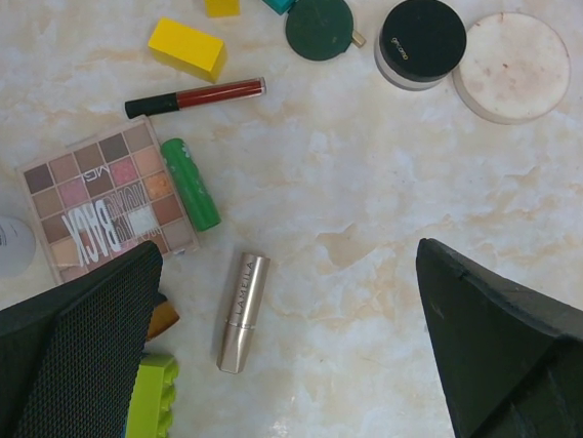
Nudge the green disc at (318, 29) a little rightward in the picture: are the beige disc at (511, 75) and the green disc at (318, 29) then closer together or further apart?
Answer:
Closer together
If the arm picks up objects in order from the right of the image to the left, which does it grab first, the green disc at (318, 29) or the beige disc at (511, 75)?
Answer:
The beige disc
